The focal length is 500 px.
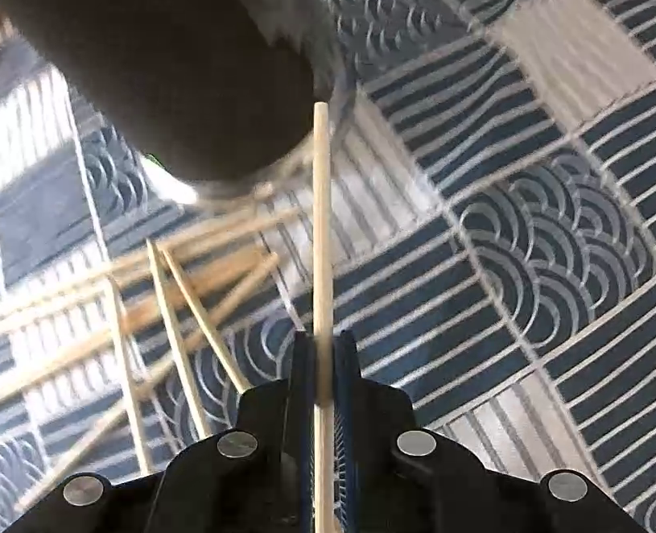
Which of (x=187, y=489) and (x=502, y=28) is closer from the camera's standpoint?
(x=187, y=489)

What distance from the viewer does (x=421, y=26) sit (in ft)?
0.772

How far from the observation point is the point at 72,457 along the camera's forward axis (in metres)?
0.204

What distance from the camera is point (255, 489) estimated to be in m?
0.077

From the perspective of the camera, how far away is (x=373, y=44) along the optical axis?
23.7 centimetres

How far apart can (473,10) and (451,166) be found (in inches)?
3.88

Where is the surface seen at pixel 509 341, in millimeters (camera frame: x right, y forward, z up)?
(71, 184, -30)

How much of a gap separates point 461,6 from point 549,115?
0.269ft

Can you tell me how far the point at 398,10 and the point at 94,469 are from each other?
0.283 metres

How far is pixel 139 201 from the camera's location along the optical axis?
238mm

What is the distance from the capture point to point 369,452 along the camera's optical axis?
84 mm

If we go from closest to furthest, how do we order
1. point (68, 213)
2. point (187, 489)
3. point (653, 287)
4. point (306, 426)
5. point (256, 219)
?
point (187, 489) < point (306, 426) < point (653, 287) < point (256, 219) < point (68, 213)

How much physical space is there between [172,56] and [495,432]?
175 millimetres

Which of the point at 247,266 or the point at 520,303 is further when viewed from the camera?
the point at 247,266

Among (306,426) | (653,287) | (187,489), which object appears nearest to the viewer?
(187,489)

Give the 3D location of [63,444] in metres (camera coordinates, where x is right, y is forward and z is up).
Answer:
(-0.128, 0.207, -0.090)

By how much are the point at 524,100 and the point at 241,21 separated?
142 millimetres

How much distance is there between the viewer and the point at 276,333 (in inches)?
8.02

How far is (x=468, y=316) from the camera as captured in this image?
0.190m

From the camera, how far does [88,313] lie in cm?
22.5

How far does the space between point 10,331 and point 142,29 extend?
195 millimetres

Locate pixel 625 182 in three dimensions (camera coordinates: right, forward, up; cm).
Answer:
(13.4, 19.1, 3.5)
